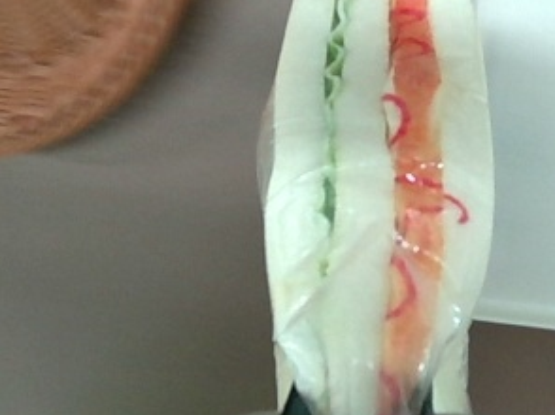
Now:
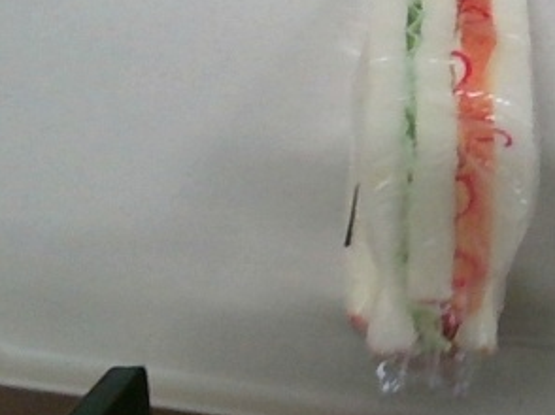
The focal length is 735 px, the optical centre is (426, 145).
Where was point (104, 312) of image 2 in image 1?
[533, 271]
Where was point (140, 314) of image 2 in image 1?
out of view
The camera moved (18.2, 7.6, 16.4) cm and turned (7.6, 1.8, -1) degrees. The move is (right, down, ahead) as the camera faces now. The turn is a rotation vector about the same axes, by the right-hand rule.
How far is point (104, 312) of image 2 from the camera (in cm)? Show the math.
In image 1: (533, 271)
Lens distortion: small
Without the rotation = (533, 271) rotated by (-7.6, -1.8, 1) degrees = (509, 375)
Disparity in x = 509 - 104 = 405 px
Pixels from centre = 509 - 426 = 83 px
Depth = (focal length · move right - pixels from centre · move ahead) / disparity = (735 · 18.2 - 83 · 16.4) / 405 = (13377 - 1361.2) / 405 = 12015.8 / 405 = 29.7 cm
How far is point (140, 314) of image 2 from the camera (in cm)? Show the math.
In image 1: out of view, so can't triangulate
Estimated depth ≈ 29.3 cm
